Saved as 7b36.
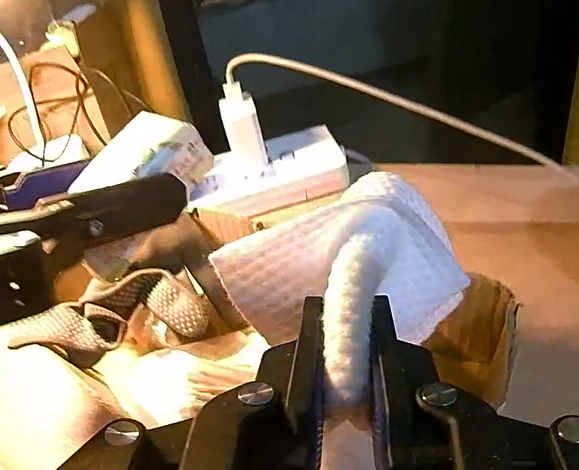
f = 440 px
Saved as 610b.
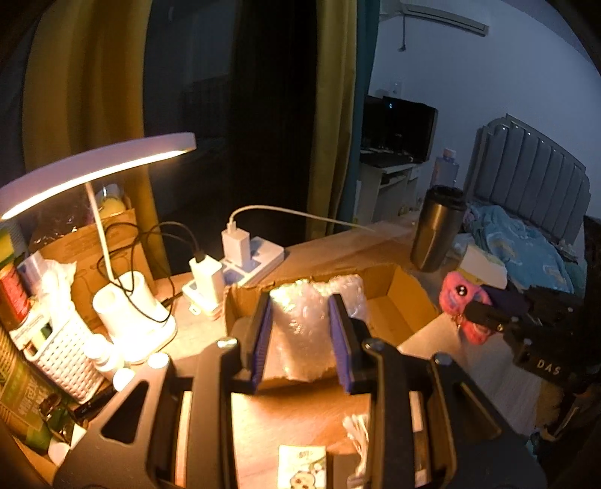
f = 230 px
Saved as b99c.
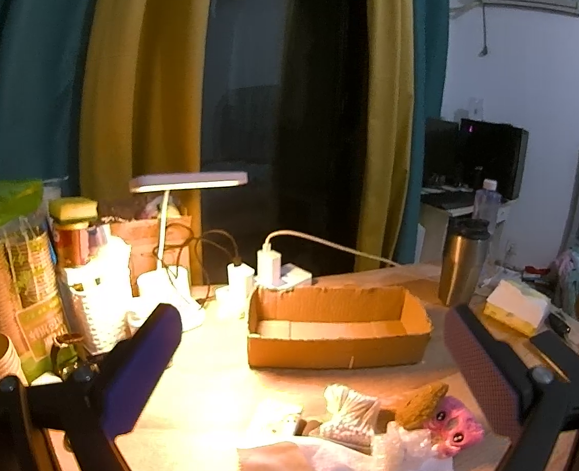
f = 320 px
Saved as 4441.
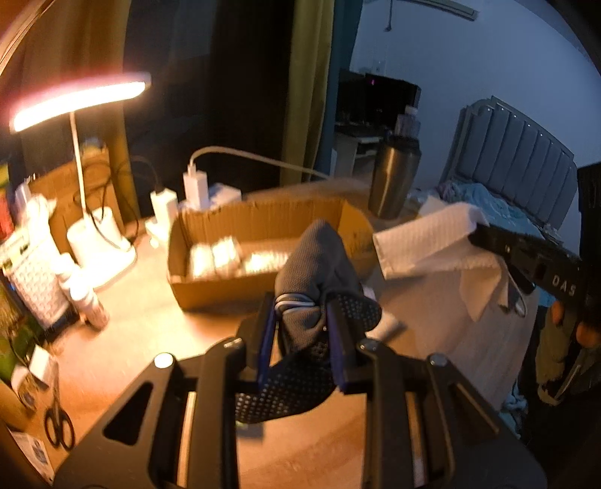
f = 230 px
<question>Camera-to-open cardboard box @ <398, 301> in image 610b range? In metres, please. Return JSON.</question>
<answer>{"estimate_m": 0.339}</answer>
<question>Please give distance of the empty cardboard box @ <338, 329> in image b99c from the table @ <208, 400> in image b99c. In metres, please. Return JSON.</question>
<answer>{"estimate_m": 0.245}</answer>
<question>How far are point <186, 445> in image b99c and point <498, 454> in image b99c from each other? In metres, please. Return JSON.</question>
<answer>{"estimate_m": 0.365}</answer>
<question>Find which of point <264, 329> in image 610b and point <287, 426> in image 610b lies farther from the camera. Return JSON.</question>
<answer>{"estimate": "point <287, 426> in image 610b"}</answer>
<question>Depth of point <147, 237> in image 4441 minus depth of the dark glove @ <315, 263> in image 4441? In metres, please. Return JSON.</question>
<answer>{"estimate_m": 0.222}</answer>
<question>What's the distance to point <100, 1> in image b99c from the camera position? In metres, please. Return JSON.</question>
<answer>{"estimate_m": 0.400}</answer>
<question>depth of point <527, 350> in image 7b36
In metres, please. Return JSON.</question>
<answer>{"estimate_m": 0.226}</answer>
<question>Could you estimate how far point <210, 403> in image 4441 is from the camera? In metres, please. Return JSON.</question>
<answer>{"estimate_m": 0.048}</answer>
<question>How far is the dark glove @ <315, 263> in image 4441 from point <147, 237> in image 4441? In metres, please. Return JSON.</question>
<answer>{"estimate_m": 0.355}</answer>
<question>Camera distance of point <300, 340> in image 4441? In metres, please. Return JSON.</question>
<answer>{"estimate_m": 0.100}</answer>
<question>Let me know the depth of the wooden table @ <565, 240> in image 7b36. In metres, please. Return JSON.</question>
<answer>{"estimate_m": 0.275}</answer>
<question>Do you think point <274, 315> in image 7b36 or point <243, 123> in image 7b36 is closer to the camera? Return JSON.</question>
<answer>{"estimate": "point <274, 315> in image 7b36"}</answer>
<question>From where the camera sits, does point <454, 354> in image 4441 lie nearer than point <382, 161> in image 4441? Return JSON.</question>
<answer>{"estimate": true}</answer>
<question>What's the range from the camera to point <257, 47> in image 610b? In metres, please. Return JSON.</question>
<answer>{"estimate_m": 0.642}</answer>
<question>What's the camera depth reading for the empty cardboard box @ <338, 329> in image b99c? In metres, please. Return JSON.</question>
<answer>{"estimate_m": 0.507}</answer>
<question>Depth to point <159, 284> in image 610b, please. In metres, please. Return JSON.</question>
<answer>{"estimate_m": 0.355}</answer>
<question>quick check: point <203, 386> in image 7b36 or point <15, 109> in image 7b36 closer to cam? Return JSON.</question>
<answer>{"estimate": "point <203, 386> in image 7b36"}</answer>
